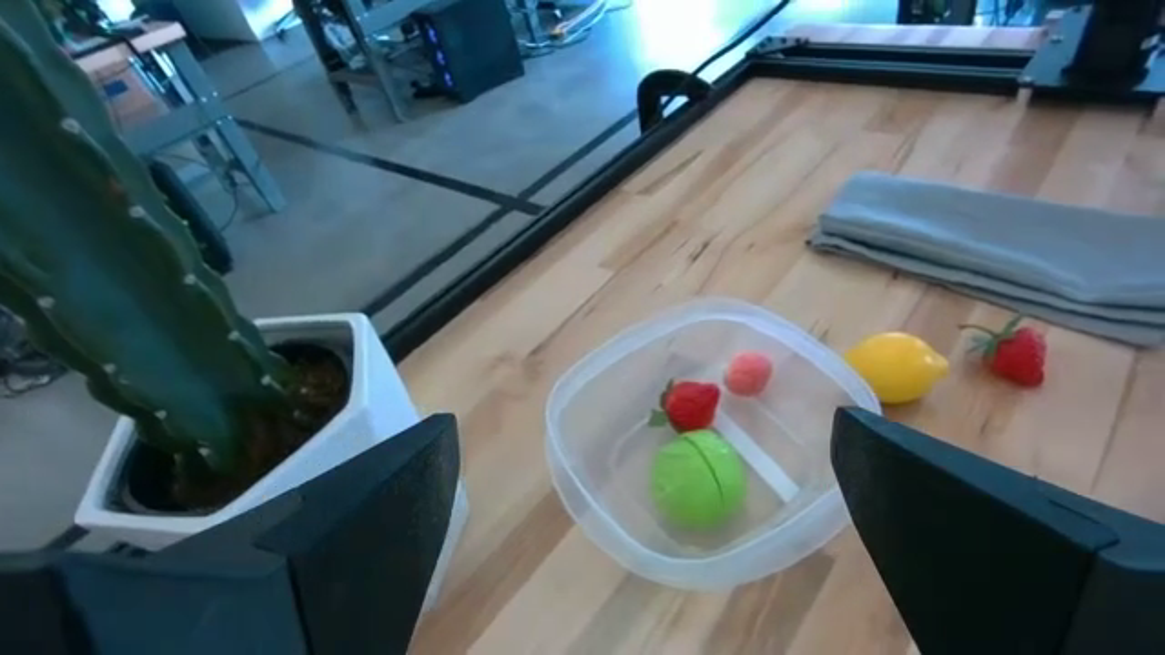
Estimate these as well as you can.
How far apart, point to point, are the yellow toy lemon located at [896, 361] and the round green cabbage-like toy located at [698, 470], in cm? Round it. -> 14 centimeters
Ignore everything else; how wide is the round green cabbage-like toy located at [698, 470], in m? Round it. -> 0.05 meters
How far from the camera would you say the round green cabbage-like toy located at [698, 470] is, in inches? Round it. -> 12 inches
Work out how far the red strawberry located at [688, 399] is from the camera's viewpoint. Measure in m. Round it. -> 0.36 meters
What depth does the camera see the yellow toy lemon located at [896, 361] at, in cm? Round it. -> 35 centimeters
